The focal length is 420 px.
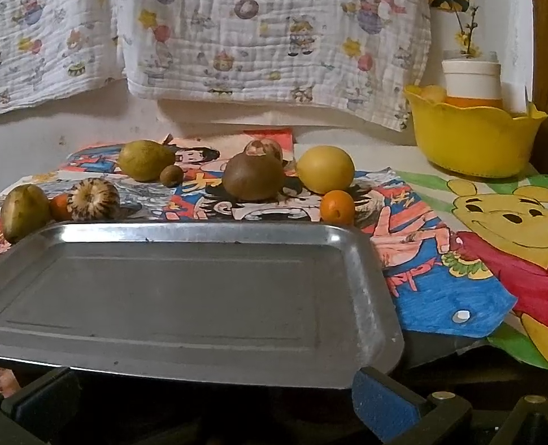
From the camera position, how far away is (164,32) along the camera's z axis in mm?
566

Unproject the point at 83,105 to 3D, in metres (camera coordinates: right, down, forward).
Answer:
(-0.323, -0.213, 0.668)

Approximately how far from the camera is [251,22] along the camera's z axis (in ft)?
1.92

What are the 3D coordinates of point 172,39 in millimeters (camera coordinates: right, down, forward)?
(-141, -274, 574)

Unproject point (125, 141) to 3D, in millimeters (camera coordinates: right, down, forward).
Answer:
(-252, -145, 694)

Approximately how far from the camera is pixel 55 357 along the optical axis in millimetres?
188

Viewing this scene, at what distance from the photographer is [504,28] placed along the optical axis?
0.57 m

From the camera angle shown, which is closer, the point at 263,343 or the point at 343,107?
the point at 263,343

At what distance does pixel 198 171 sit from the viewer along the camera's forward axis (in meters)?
0.55

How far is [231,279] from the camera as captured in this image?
30.4 centimetres

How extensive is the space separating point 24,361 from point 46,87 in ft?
2.00

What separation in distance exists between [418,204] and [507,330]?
198 mm

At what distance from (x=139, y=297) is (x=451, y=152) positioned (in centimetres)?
42.3

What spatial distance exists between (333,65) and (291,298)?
439 mm

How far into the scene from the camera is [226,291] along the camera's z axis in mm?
289

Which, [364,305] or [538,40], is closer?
[364,305]

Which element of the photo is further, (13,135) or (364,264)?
(13,135)

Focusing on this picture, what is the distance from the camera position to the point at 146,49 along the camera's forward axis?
56.2cm

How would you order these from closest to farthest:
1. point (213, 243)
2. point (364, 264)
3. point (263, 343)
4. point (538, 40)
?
point (263, 343) → point (364, 264) → point (213, 243) → point (538, 40)

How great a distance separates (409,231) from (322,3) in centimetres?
40.1

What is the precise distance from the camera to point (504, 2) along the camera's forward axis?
55.5 cm

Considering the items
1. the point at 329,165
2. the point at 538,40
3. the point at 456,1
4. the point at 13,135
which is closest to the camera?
the point at 329,165

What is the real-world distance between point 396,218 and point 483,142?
199 millimetres
